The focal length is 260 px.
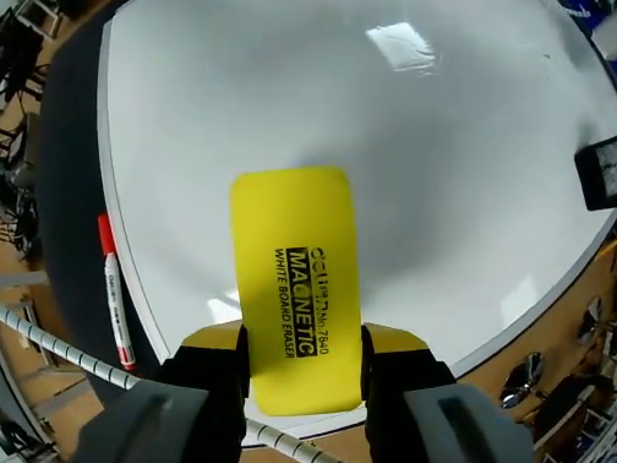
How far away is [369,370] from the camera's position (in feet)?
0.262

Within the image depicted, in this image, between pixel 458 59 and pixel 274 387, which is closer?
pixel 274 387

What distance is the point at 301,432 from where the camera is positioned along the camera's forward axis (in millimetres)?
181

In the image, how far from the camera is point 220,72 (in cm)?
18.6

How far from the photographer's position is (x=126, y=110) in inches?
7.49

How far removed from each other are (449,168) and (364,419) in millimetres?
225

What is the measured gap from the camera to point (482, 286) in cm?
17.7

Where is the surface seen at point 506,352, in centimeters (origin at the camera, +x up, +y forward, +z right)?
(-12.4, 17.9, 19.5)

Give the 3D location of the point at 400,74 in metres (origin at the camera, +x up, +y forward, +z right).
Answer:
(0.133, 0.180, 0.080)

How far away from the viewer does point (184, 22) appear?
0.190 meters

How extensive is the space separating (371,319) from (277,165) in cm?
13.2

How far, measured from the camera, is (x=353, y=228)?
0.099m

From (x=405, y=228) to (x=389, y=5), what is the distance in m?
0.231

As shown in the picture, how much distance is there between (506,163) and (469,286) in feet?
0.375

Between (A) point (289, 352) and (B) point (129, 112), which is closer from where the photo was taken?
(A) point (289, 352)

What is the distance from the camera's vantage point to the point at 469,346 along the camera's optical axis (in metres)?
0.177

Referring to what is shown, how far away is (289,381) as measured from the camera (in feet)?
0.312

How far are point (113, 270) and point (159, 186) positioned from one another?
0.303ft

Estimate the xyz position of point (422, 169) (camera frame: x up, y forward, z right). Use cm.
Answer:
(4.6, 17.9, 8.8)

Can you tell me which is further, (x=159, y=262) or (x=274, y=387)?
(x=159, y=262)

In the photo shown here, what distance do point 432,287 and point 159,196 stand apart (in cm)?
22.9
